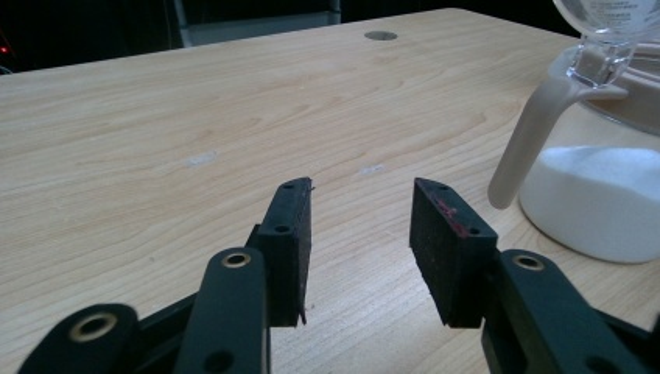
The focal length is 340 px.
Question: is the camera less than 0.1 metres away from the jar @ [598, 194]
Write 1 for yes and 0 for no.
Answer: 0

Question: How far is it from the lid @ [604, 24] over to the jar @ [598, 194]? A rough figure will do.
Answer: 0.08 metres

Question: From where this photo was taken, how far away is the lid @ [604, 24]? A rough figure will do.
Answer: 0.13 metres

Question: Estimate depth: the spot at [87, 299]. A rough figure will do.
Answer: 0.16 metres

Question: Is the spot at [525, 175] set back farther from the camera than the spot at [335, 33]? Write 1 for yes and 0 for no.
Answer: 0

